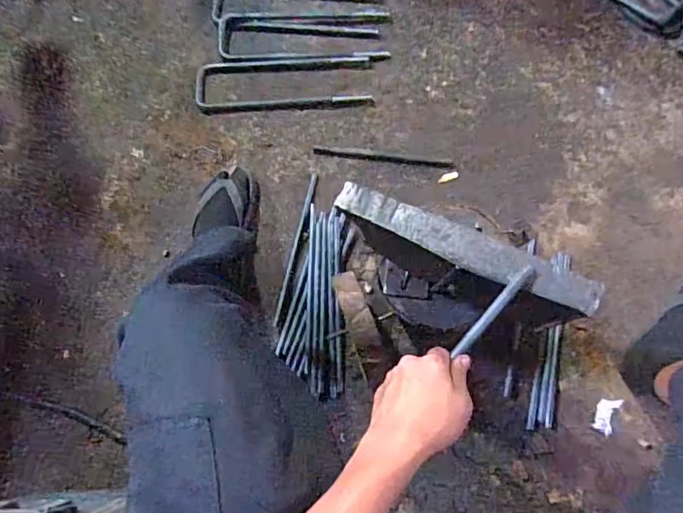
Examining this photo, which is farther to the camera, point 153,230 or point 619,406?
point 153,230

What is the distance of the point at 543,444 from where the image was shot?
82.5 cm

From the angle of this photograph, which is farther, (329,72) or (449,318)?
(329,72)

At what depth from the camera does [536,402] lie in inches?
32.93

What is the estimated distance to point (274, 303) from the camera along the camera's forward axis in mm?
882

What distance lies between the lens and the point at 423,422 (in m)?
0.424

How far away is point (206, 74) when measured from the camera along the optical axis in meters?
1.033

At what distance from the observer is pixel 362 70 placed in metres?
1.054

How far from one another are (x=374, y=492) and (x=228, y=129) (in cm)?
80.7

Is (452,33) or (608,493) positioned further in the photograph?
(452,33)

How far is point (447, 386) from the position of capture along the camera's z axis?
0.450 m

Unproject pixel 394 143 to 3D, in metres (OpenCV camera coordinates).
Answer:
(0.106, -0.227, 1.001)

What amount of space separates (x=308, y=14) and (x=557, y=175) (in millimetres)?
640

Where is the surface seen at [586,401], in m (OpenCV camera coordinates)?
(0.415, 0.245, 0.840)

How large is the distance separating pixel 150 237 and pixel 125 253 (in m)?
0.054

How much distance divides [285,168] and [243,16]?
381 mm

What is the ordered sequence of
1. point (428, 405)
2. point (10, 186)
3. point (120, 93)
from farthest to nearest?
point (120, 93)
point (10, 186)
point (428, 405)

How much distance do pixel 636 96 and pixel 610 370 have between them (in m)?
0.563

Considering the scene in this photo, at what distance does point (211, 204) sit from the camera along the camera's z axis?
888mm

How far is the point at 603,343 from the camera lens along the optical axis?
0.863 m

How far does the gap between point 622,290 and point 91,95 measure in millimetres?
1122

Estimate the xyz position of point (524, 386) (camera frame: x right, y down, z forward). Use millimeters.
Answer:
(309, 219, 839)

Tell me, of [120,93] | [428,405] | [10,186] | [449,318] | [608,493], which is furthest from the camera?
[120,93]
